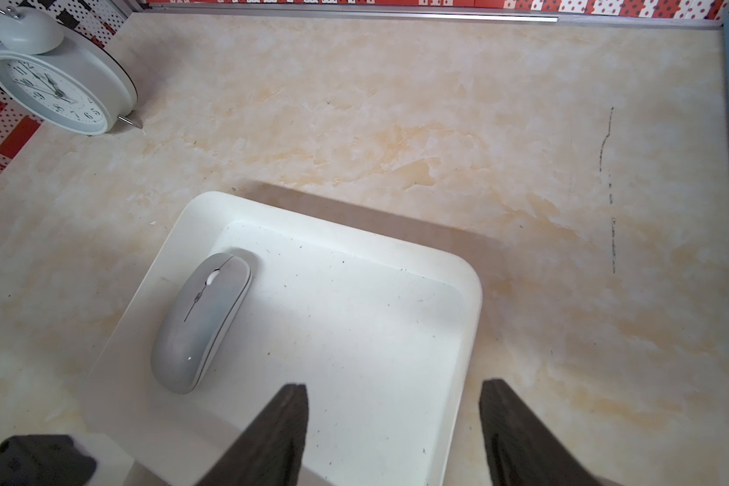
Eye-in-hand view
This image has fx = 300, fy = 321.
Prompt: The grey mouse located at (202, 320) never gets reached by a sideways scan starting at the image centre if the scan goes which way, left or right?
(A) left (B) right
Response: B

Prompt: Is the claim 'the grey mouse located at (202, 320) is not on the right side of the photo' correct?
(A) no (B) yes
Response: B

